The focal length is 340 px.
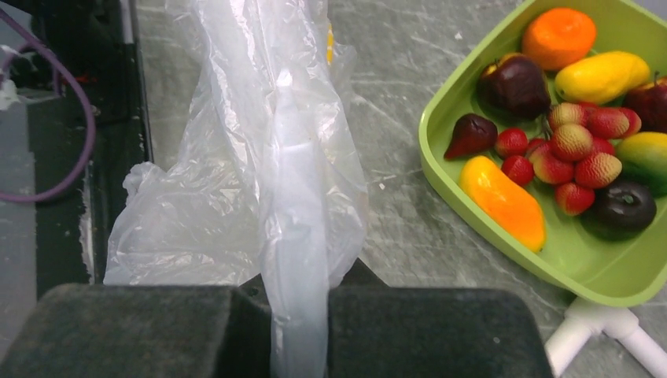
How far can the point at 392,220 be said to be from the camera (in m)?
0.396

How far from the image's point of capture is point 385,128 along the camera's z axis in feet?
1.424

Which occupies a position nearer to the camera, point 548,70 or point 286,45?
point 286,45

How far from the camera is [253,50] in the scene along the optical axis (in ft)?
0.405

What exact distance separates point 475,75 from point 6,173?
0.563 m

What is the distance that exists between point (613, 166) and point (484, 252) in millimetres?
153

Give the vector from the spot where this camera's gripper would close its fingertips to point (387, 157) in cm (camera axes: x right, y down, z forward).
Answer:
(6.4, -5.6, 27.2)

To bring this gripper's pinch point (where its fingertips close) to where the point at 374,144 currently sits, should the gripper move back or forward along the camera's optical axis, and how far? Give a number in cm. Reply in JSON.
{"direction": "forward", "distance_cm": 27.7}

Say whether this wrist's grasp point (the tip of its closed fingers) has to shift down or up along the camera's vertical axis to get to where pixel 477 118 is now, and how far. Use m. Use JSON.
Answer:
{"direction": "up", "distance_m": 0.099}

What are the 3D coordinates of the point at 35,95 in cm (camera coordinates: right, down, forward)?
(-37.2, -11.2, 41.4)

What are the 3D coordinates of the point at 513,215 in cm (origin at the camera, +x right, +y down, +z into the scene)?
(18.0, 2.9, 35.2)

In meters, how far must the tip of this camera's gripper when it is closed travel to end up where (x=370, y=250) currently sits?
0.243

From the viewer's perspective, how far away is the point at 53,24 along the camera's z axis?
1.132ft

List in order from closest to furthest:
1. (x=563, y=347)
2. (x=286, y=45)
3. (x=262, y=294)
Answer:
1. (x=262, y=294)
2. (x=286, y=45)
3. (x=563, y=347)

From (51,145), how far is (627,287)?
0.634 meters

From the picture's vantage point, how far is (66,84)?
419 mm

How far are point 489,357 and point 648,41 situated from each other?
1.904 feet

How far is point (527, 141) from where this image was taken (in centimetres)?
40.2

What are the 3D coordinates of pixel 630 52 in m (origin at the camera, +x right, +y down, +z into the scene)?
(0.380, -0.176, 0.441)

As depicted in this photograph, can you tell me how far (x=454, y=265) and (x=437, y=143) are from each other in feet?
0.486

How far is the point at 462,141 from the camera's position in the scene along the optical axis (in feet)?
1.310

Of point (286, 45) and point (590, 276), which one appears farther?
point (590, 276)

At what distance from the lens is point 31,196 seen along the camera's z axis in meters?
0.372

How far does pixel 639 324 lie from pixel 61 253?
0.633m

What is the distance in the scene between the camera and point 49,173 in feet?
1.263

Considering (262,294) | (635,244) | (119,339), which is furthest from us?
(635,244)
